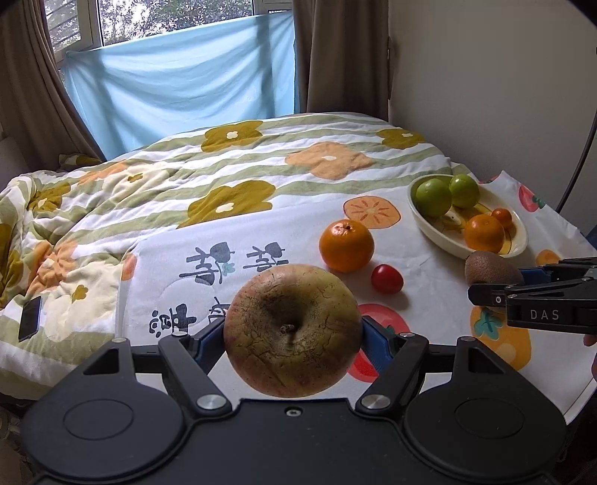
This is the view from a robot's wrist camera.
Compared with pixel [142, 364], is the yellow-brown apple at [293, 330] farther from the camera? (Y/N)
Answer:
Y
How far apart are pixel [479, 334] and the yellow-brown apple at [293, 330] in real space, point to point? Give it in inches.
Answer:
9.2 inches
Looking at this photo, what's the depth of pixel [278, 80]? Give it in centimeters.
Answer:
136.6 centimeters
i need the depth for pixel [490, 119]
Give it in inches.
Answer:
30.6 inches
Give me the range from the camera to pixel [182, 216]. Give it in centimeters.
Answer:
73.5 centimeters
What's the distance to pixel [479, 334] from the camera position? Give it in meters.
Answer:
0.238 meters
